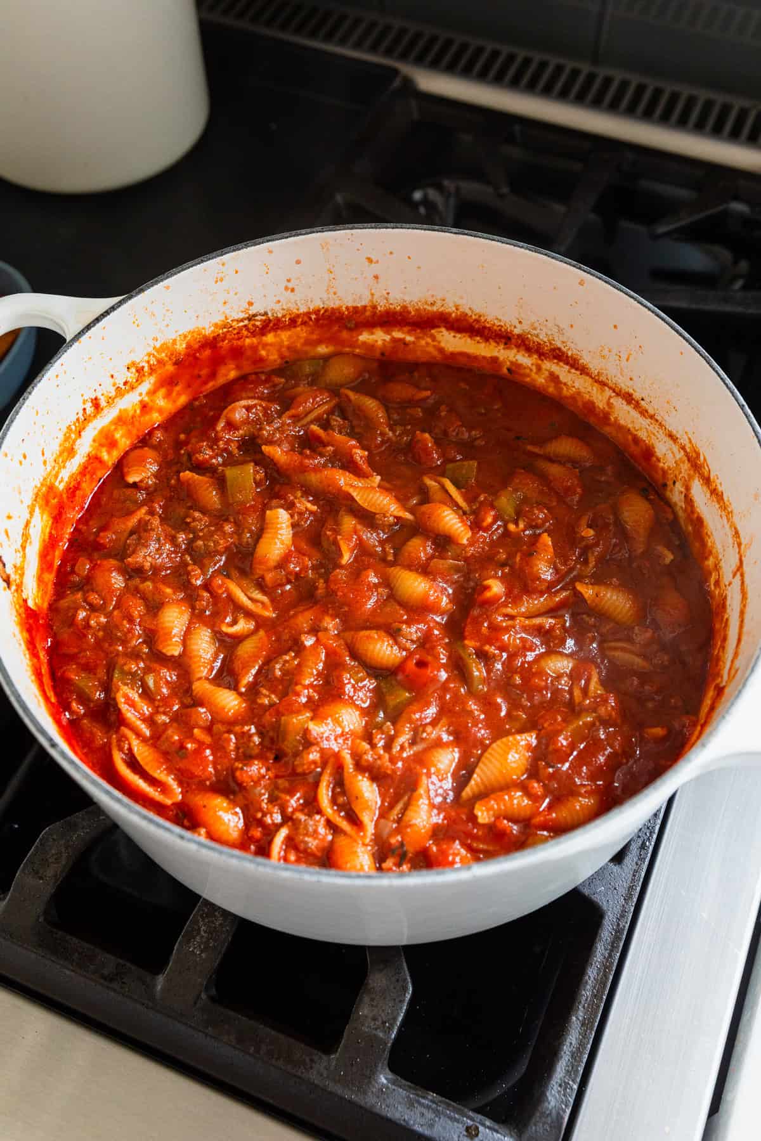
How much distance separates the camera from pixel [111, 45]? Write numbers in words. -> seventy-two centimetres
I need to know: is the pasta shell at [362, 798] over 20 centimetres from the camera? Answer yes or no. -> yes
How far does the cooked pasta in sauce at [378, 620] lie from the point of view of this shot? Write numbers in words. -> sixty-three centimetres
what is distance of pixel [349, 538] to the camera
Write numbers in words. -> sixty-five centimetres
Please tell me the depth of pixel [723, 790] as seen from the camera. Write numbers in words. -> sixty centimetres
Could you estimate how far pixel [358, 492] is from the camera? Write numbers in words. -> sixty-six centimetres
